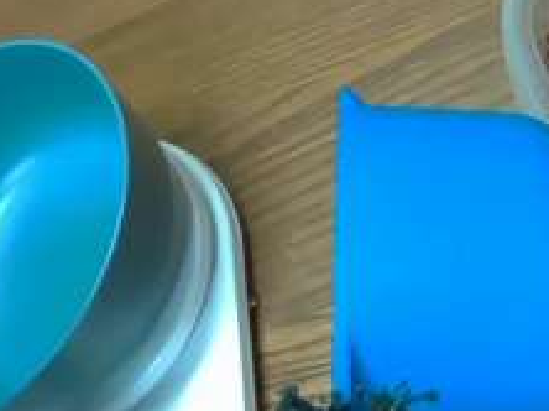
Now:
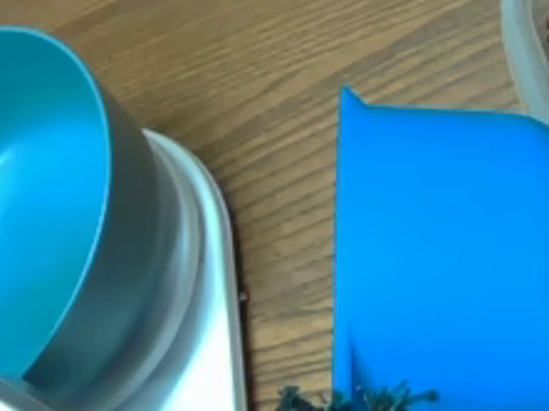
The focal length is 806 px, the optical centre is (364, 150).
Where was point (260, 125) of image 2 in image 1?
[272, 136]
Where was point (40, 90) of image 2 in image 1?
[60, 102]
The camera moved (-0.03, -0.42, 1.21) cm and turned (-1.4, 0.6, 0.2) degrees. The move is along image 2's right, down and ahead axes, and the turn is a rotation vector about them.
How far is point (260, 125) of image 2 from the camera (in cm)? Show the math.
In image 1: (272, 136)
Lens distortion: small
With the camera's turn undone = (272, 136) rotated by (1.4, -0.6, -0.2) degrees = (263, 117)
Disparity in y = 117 - 125 = -8 px, too small to triangulate
Depth ≈ 39.7 cm
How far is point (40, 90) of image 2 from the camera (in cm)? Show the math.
In image 1: (60, 102)
Lens distortion: small
With the camera's turn undone = (60, 102) rotated by (1.4, -0.6, -0.2) degrees = (50, 83)
Disparity in x = 50 - 40 = 10 px
Pixels from centre = 50 - 364 = -314 px
Depth = (focal length * move right - pixels from centre * move ahead) / disparity = (806 * (-0.03) - (-314) * 1.21) / 10 = (-24.18 - (-379.94)) / 10 = 355.76 / 10 = 35.6 cm
